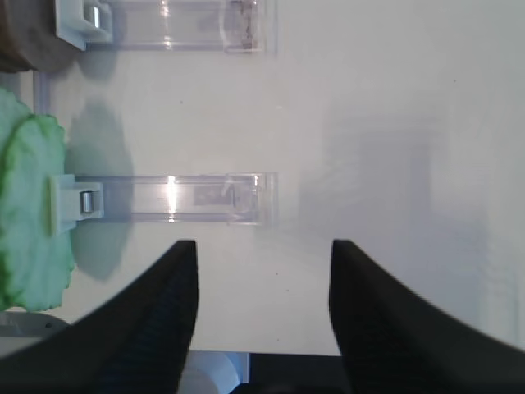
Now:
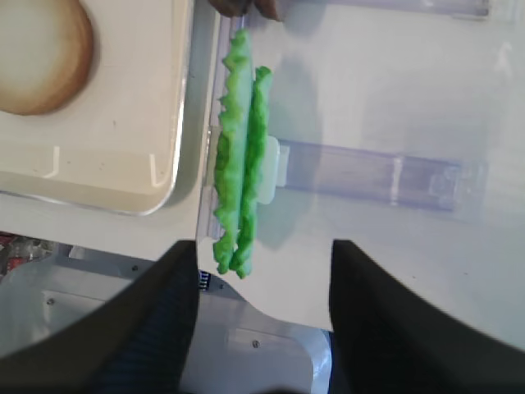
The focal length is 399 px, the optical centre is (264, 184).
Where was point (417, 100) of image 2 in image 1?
[209, 127]
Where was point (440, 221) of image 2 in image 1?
[246, 231]
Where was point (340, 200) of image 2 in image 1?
[157, 225]
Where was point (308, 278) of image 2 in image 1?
hidden
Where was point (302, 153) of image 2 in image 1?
[115, 186]
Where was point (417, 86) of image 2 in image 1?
[207, 115]
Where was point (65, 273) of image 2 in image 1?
out of view
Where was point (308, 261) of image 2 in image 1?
hidden
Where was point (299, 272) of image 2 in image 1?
hidden
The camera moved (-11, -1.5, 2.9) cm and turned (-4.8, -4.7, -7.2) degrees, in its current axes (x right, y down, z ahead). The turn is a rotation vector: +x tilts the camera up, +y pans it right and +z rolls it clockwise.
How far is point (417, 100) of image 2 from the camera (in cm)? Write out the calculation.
In image 1: (209, 127)
Lens distortion: small
With the camera's turn undone = (209, 127) rotated by (4.8, 4.7, 7.2) degrees = (251, 89)
Disparity in x = 251 - 417 = -166 px
Pixels from centre = 251 - 264 = -13 px
Depth = (focal length * move right - pixels from centre * move ahead) / disparity = (399 * (-11) - (-13) * 2.9) / (-166) = (-4389 - (-37.7)) / (-166) = -4351.3 / (-166) = 26.2 cm
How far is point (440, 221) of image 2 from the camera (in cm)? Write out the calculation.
In image 1: (246, 231)
Lens distortion: small
With the camera's turn undone = (246, 231) rotated by (4.8, 4.7, 7.2) degrees = (275, 197)
Disparity in x = 275 - 440 = -165 px
Pixels from centre = 275 - 264 = 11 px
Depth = (focal length * move right - pixels from centre * move ahead) / disparity = (399 * (-11) - 11 * 2.9) / (-165) = (-4389 - 31.9) / (-165) = -4420.9 / (-165) = 26.8 cm
